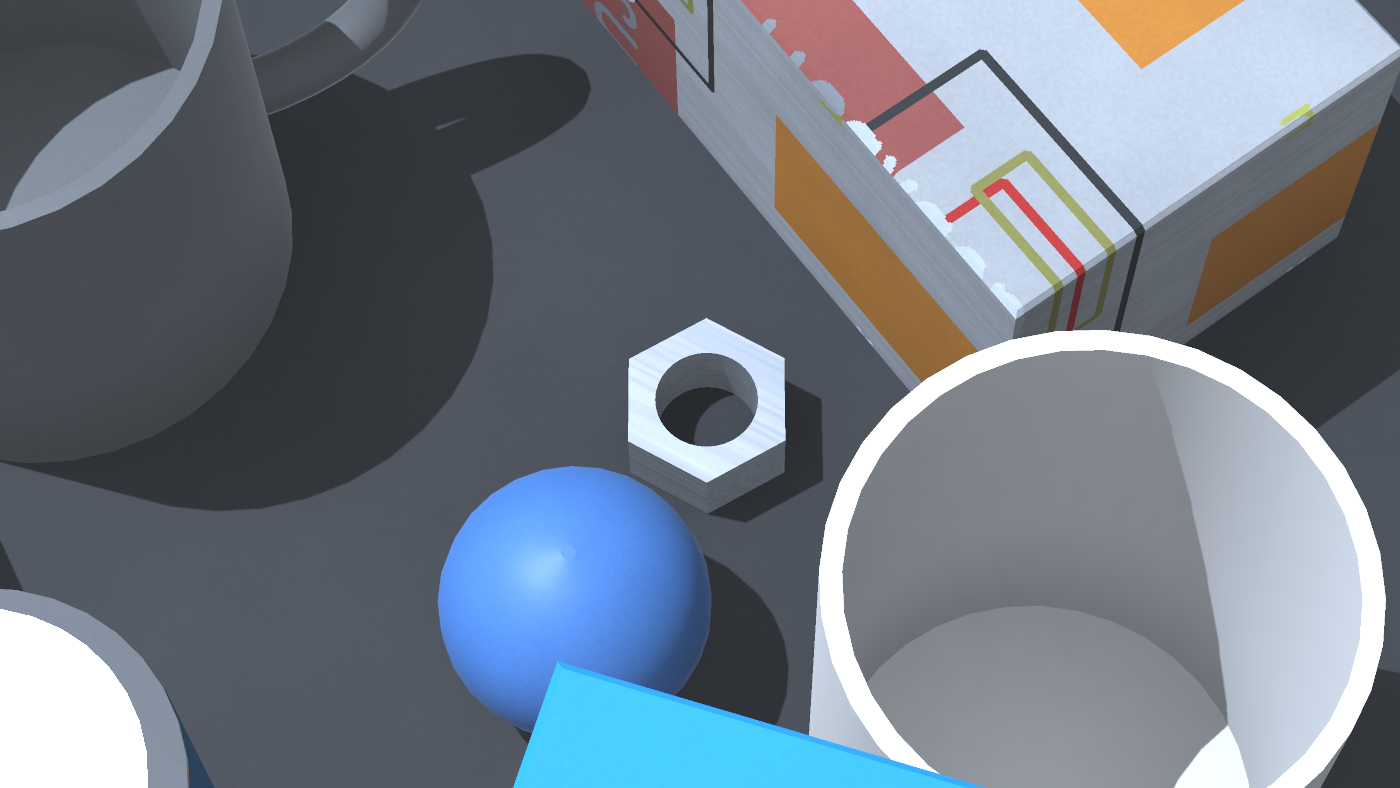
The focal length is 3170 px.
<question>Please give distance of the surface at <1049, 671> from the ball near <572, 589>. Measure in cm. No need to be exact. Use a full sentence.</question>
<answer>The direct distance between the surface at <1049, 671> and the ball near <572, 589> works out to 8 cm.</answer>
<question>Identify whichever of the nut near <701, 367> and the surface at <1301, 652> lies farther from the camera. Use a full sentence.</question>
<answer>Looking at the nut near <701, 367> and the surface at <1301, 652>, the one further back is the nut near <701, 367>.</answer>
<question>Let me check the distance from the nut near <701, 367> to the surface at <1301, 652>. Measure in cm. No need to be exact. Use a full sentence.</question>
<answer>The estimated distance from the surface at <1301, 652> to the nut near <701, 367> is 12 cm.</answer>
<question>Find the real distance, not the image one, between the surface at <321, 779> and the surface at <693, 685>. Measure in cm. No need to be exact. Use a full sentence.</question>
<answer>Measured in 3D, the distance from the surface at <321, 779> to the surface at <693, 685> is 6 cm.</answer>
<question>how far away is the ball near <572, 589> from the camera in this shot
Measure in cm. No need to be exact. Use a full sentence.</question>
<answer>The picture puts the ball near <572, 589> at a depth of 48 cm.</answer>
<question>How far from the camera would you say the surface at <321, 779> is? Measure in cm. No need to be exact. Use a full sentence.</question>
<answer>In camera coordinates, the surface at <321, 779> has a depth of 51 cm.</answer>
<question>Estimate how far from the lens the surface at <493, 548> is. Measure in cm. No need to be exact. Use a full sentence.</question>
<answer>Along the camera's viewing axis, the surface at <493, 548> is 48 cm out.</answer>
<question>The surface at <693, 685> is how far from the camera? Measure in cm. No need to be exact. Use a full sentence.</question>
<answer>The surface at <693, 685> has a depth from the camera of 51 cm.</answer>
